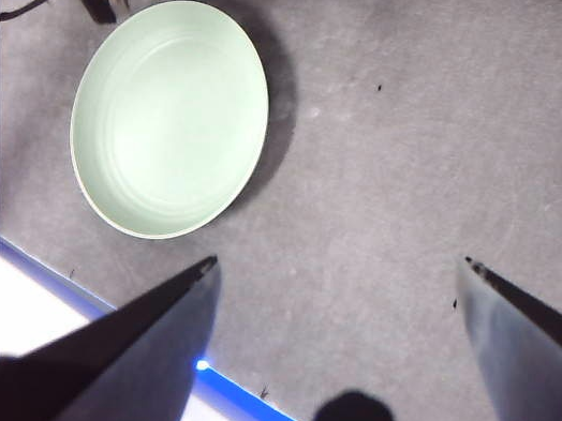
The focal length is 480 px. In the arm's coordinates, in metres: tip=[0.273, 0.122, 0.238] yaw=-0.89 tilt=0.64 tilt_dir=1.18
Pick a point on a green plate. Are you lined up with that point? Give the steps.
Green plate: pixel (168, 118)
Going straight down, the gripper lands at: (457, 275)
Gap right in the image: about -0.247 m
Gap up in the image: about 0.134 m
Image right, in the arm's axes = (cos(yaw), sin(yaw)) = (cos(-0.89), sin(-0.89)) = (0.629, -0.777)
Image up, in the arm's axes = (-sin(yaw), cos(yaw)) = (0.777, 0.629)
Move = gap right * image right + gap up * image up = -0.247 * (0.629, -0.777) + 0.134 * (0.777, 0.629) = (-0.051, 0.276) m
Goal = tip + move = (0.273, 0.122) + (-0.051, 0.276) = (0.222, 0.398) m
Length of the move = sqrt((-0.051)^2 + 0.276^2) = 0.281 m
Lined up (within 0.02 m)? 0.281 >= 0.02, so no
